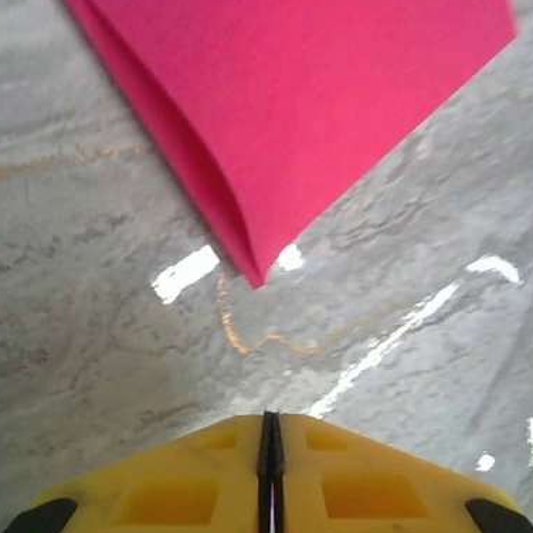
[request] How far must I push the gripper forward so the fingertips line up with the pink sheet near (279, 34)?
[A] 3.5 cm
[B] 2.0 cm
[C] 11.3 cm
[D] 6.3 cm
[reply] A
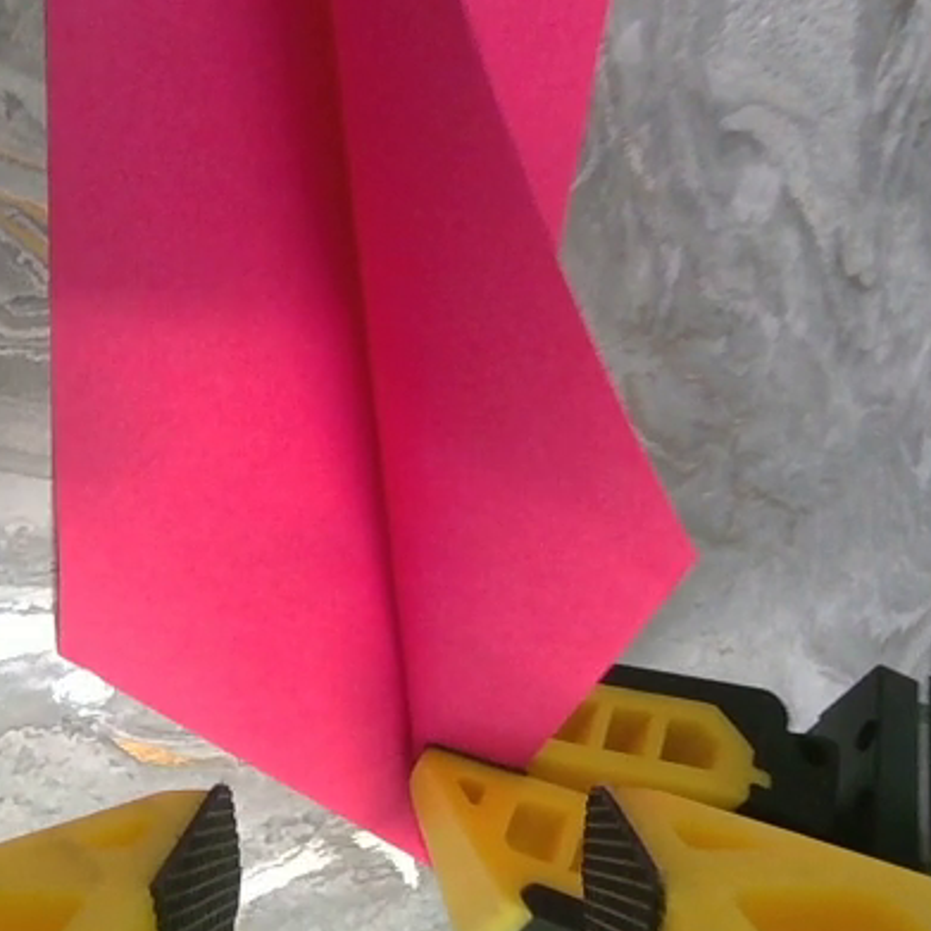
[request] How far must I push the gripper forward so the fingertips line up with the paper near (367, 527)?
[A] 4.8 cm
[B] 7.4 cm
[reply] B
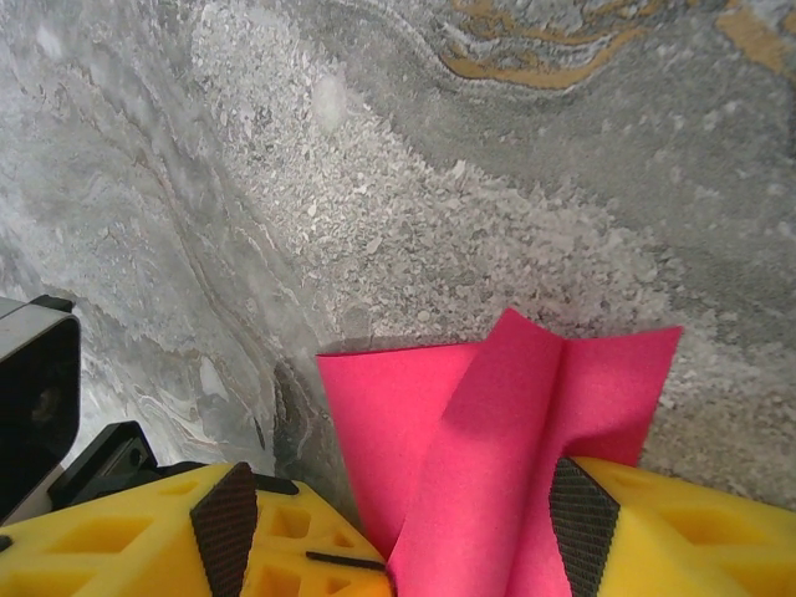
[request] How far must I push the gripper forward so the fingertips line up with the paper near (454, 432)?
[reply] 1.1 cm.
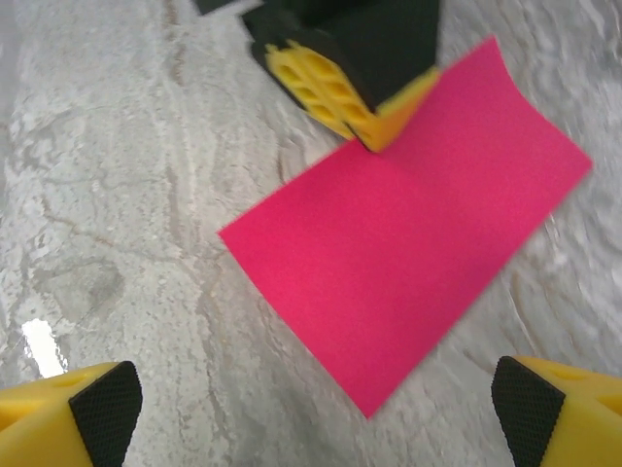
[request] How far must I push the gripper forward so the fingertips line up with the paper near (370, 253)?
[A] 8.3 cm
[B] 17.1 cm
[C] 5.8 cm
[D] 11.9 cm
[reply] A
